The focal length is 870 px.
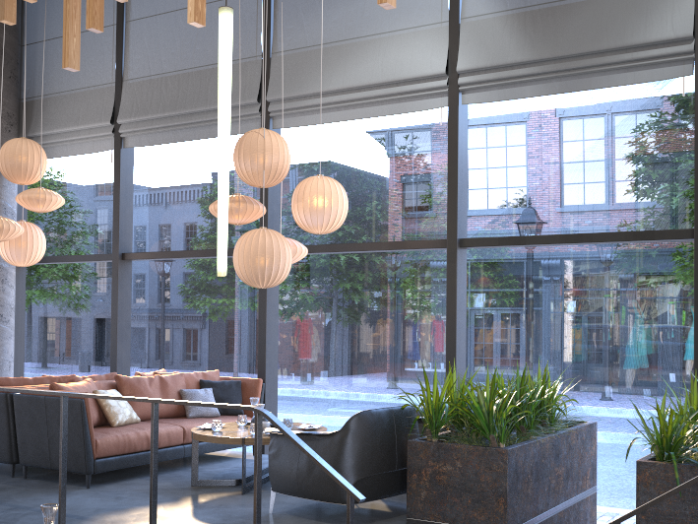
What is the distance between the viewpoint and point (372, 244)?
26.4ft

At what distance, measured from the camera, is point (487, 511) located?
526cm

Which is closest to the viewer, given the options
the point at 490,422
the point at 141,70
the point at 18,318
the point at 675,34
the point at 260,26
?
the point at 490,422

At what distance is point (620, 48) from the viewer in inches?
269

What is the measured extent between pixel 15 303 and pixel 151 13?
386cm

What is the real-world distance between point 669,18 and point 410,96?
7.51ft

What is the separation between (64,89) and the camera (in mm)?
10424

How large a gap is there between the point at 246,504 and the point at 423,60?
4.10 metres

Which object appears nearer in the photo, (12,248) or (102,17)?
(102,17)

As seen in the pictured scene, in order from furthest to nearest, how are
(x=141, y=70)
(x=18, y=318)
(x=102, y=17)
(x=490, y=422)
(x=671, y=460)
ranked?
1. (x=18, y=318)
2. (x=141, y=70)
3. (x=102, y=17)
4. (x=490, y=422)
5. (x=671, y=460)

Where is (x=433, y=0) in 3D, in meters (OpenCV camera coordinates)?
(0.75, -2.31, 7.83)

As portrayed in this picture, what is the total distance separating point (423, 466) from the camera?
18.1ft

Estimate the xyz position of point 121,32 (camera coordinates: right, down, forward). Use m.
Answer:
(-2.52, -2.53, 9.94)

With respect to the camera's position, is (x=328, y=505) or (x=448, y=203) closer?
(x=328, y=505)

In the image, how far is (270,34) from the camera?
28.8 ft

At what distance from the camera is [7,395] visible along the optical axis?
7156mm

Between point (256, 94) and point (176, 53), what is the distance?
128 cm

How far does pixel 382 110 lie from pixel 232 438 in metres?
3.32

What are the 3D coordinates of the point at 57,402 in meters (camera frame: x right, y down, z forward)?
(-2.25, 1.09, 6.82)

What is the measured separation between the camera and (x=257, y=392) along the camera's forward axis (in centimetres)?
845

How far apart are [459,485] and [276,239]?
2.49m

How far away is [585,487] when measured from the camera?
6.47 meters

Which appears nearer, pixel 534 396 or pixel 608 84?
pixel 534 396
